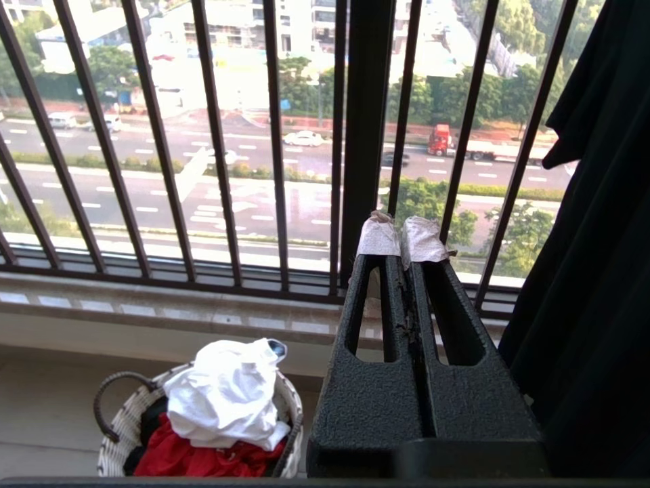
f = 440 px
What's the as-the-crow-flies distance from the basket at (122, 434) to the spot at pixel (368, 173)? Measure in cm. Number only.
73.9
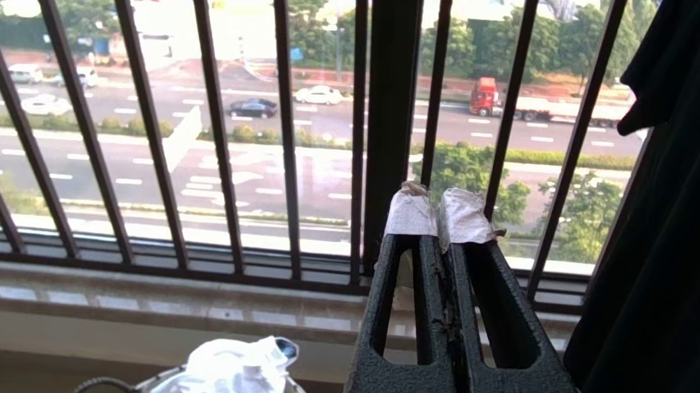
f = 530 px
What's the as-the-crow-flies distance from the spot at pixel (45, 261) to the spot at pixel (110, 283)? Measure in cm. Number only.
17.4
